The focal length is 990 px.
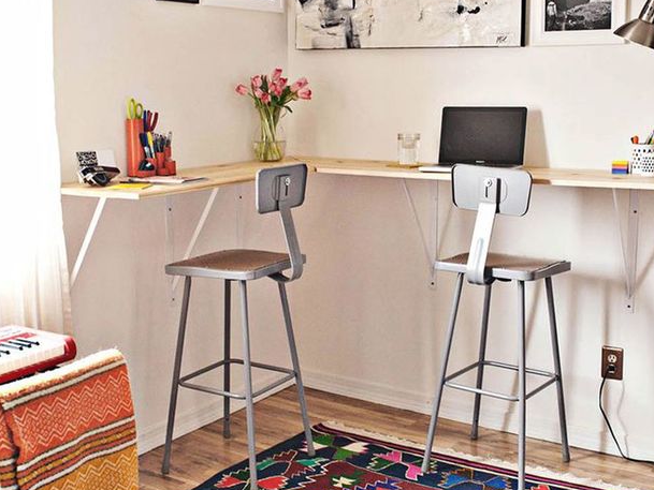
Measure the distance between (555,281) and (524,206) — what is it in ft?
2.24

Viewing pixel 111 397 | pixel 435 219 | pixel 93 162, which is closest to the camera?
pixel 111 397

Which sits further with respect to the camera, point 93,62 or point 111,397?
point 93,62

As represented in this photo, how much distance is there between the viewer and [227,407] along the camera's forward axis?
12.3ft

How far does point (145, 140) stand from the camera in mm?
3364

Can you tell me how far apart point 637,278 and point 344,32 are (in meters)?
1.48

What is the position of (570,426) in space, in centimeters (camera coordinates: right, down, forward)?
(90, 67, 362)

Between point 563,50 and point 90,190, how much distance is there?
1.68 metres

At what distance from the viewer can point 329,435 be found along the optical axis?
3.70 meters

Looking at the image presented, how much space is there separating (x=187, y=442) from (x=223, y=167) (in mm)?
1034

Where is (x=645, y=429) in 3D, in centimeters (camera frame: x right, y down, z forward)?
(113, 65, 346)

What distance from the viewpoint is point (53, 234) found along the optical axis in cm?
306

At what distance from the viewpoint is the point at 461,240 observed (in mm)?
3780

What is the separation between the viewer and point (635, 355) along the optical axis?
345 centimetres

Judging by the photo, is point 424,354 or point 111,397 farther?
point 424,354

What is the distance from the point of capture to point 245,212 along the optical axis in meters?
3.98

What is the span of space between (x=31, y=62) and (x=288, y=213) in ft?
3.01

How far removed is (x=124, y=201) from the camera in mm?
3422

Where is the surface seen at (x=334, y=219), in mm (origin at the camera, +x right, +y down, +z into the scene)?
(31, -107, 4078)

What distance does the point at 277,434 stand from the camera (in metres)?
3.73

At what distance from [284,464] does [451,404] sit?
2.61 ft

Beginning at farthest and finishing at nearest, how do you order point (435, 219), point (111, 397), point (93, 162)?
1. point (435, 219)
2. point (93, 162)
3. point (111, 397)
